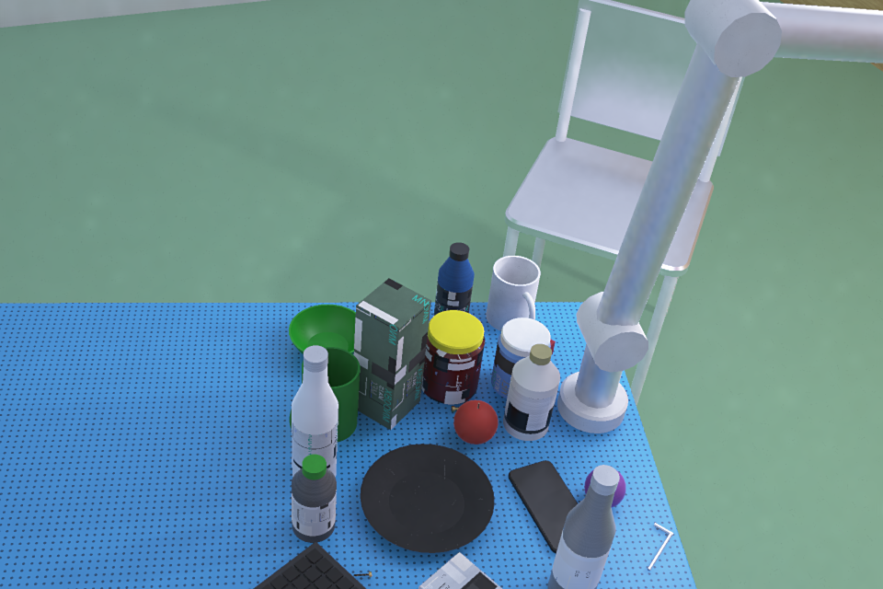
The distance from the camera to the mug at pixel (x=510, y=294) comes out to 1.59 m.
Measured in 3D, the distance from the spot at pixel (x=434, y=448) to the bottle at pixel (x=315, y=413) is 0.22 m.
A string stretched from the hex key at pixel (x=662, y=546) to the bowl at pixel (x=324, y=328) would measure 0.61 m.
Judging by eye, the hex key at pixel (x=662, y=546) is 1.35 m from the camera.
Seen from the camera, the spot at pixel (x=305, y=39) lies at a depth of 3.88 m.
